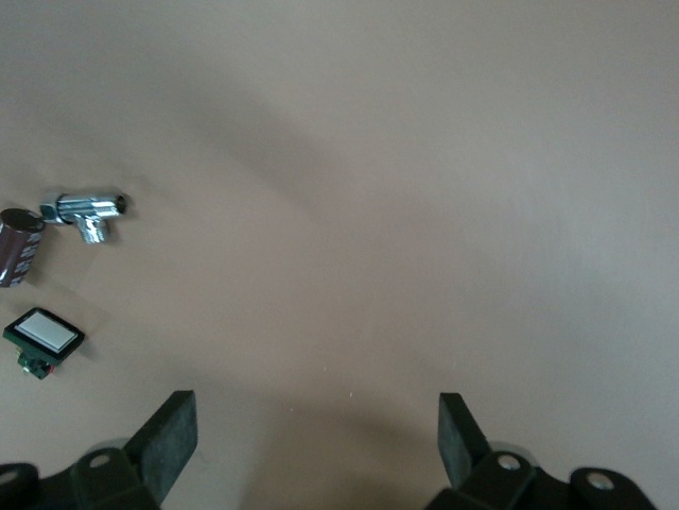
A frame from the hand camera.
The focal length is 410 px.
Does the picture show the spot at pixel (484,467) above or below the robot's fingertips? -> below
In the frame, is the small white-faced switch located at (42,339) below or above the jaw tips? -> above
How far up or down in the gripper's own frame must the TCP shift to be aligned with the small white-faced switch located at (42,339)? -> down: 2.2 centimetres
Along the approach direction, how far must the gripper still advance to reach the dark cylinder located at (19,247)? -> 16.2 centimetres
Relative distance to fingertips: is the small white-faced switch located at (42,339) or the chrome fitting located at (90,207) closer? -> the chrome fitting
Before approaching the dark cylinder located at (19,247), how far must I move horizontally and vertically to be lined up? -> left: 24.4 centimetres, up: 5.8 centimetres
